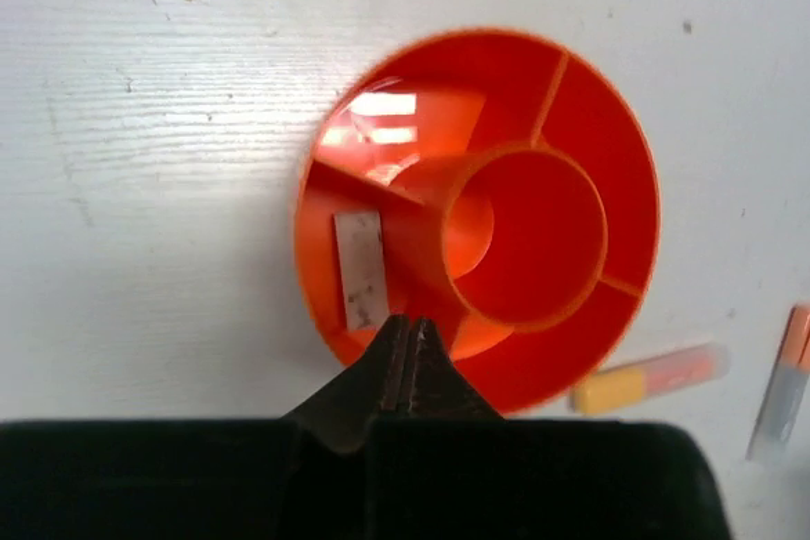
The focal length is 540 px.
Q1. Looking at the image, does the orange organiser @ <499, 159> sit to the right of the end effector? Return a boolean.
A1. true

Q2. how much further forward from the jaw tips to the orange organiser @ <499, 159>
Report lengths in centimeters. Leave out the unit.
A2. 6.5

